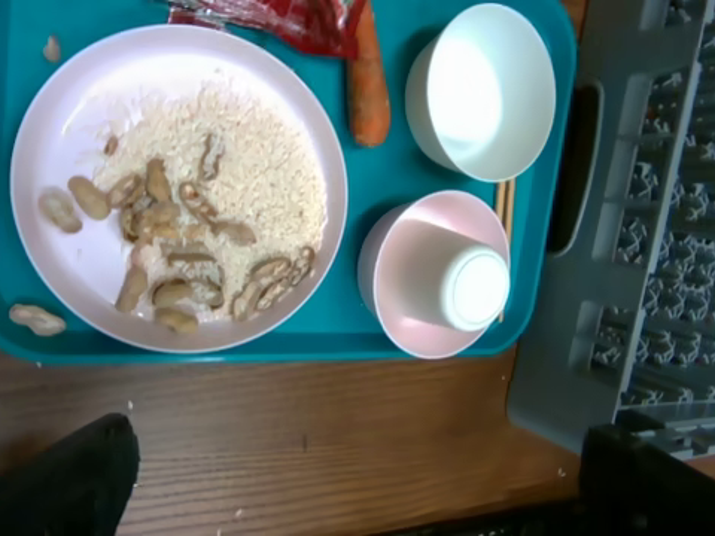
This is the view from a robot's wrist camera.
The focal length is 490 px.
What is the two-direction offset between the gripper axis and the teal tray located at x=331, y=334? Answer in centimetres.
left by 2.2 centimetres; down by 12.9 centimetres

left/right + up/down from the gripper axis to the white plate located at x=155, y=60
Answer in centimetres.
left by 11.3 centimetres; up by 5.9 centimetres

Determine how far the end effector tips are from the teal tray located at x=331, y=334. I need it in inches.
10.4 inches

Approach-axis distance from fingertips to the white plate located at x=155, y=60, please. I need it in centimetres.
21.7 centimetres

